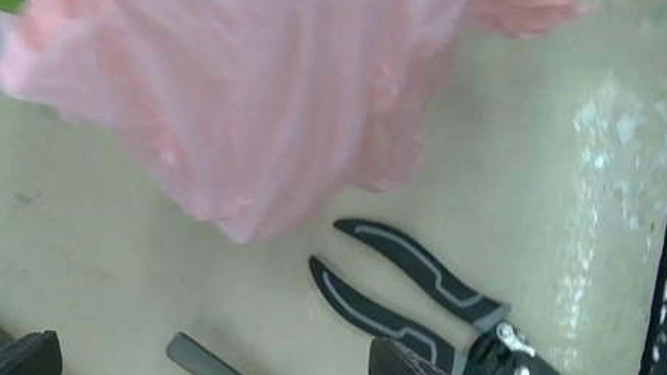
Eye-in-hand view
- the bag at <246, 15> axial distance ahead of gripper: 7.3 centimeters
